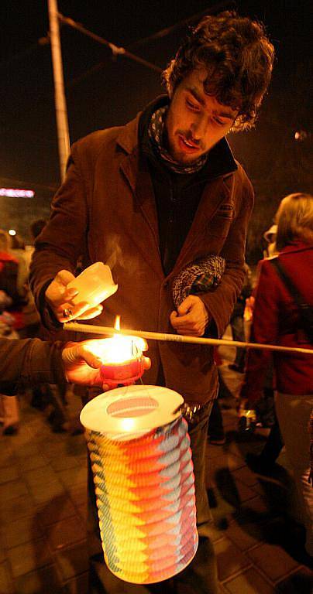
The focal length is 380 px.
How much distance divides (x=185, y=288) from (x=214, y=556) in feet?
4.67

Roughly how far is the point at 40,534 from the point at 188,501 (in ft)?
7.49

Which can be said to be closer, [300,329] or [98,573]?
[98,573]

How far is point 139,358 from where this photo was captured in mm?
1146

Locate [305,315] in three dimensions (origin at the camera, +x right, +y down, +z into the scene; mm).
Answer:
(925, 113, 2361)

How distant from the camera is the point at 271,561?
2.55m

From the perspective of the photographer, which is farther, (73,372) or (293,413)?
(293,413)

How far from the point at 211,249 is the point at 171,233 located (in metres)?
0.21

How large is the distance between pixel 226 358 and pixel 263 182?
996 cm

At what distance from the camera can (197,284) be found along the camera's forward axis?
1.69 metres

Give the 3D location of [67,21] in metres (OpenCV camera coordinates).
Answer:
(-1.57, -4.90, 6.75)

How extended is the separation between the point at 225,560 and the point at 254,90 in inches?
111

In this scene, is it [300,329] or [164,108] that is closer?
[164,108]

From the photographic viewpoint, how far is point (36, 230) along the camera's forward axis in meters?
4.90

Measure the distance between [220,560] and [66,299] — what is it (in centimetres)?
230

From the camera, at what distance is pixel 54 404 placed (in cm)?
464

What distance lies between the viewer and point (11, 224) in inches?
1045

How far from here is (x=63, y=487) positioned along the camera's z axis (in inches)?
132

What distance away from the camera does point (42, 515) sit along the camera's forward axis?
9.91 ft

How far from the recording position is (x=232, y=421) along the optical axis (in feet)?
15.1

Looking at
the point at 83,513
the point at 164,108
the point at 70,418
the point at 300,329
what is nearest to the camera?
the point at 164,108

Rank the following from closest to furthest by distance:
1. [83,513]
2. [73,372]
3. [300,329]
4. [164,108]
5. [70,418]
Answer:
[73,372]
[164,108]
[300,329]
[83,513]
[70,418]

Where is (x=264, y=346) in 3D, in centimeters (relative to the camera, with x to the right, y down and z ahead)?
(43, 20, 151)
